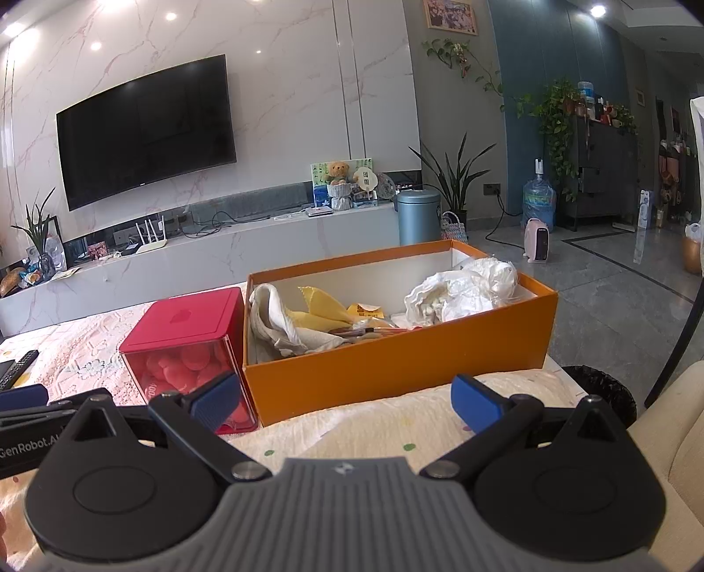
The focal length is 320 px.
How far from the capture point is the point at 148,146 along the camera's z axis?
1531 millimetres

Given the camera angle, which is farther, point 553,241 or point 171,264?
point 553,241

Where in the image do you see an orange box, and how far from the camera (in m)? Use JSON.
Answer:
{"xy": [396, 365], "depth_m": 0.245}

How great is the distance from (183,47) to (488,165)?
7.327 ft

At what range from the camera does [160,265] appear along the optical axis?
167.2 cm

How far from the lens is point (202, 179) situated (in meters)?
1.781

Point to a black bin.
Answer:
(603,392)

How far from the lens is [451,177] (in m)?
1.949

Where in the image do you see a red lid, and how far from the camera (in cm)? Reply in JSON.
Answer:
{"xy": [185, 326], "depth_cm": 28.1}

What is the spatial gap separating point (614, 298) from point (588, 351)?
1.687 ft

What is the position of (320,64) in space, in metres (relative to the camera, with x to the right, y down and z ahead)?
(-0.164, -1.417, 1.656)

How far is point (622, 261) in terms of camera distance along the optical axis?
1533mm

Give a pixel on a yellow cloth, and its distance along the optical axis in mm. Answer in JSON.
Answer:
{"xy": [323, 308], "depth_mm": 338}

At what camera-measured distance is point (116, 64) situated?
1.319 meters

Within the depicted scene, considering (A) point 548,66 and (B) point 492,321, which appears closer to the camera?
(B) point 492,321

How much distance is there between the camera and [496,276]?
0.309 metres

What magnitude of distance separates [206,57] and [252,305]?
6.618ft

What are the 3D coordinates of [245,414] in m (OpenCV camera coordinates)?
(-0.100, 0.116, 0.300)

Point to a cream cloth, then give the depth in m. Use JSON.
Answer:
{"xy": [281, 326], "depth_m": 0.288}

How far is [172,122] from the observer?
151.6 centimetres

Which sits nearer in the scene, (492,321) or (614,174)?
(492,321)

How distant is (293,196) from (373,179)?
50.2 cm
